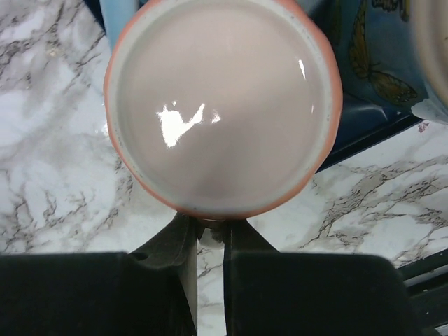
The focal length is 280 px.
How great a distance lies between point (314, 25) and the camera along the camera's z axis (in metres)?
0.076

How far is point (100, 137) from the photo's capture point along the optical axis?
0.207 metres

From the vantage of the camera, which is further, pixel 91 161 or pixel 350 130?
pixel 91 161

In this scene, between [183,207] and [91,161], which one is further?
[91,161]

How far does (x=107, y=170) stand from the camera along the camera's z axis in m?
0.218

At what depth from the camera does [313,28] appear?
7.5 centimetres

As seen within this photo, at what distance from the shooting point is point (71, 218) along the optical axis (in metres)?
0.239

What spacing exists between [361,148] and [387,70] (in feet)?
0.315

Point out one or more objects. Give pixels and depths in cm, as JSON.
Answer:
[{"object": "salmon-orange mug", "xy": [220, 105], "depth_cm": 8.1}]

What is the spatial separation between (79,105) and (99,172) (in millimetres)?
53

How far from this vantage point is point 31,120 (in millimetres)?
206

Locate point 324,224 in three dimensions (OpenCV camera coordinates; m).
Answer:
(0.079, 0.044, 0.220)

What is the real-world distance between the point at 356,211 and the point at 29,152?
0.263 metres

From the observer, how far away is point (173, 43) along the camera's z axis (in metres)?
0.078

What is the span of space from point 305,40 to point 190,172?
52mm

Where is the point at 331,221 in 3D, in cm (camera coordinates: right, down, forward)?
(8.4, 4.2, 21.9)

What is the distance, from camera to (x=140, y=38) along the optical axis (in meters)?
0.078

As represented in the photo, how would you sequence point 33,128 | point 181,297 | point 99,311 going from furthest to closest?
point 33,128, point 181,297, point 99,311
